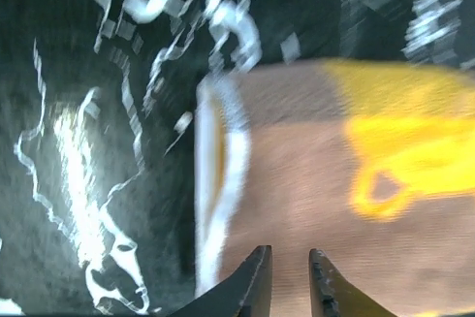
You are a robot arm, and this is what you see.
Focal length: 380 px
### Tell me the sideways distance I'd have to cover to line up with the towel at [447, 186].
right: 8.2 cm

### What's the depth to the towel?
19.8 cm

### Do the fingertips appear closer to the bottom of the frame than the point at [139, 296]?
no

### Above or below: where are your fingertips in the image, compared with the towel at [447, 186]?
below

